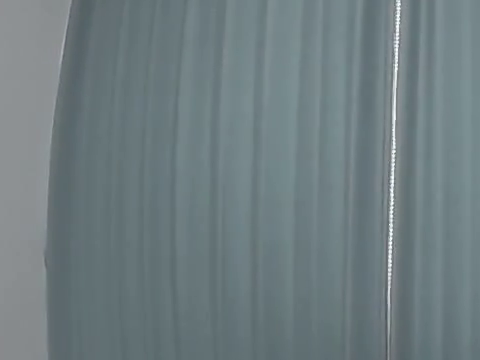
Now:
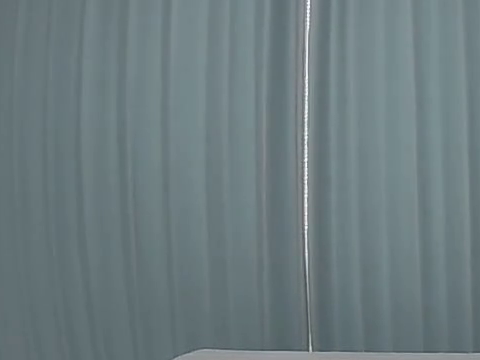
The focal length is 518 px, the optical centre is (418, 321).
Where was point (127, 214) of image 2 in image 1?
[217, 248]
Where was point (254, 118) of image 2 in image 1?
[343, 160]
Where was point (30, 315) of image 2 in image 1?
[118, 338]
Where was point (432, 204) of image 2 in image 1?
out of view
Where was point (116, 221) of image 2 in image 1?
[206, 254]
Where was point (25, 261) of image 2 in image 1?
[116, 287]
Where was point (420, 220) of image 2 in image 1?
out of view
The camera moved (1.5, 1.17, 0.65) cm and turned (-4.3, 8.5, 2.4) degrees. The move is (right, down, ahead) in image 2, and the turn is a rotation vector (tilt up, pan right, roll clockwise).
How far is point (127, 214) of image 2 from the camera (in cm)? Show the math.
In image 1: (217, 248)
Lens distortion: too large to triangulate
Depth ≈ 181.7 cm
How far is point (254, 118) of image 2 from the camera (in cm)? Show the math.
In image 1: (343, 160)
Lens distortion: too large to triangulate
Depth ≈ 176.7 cm
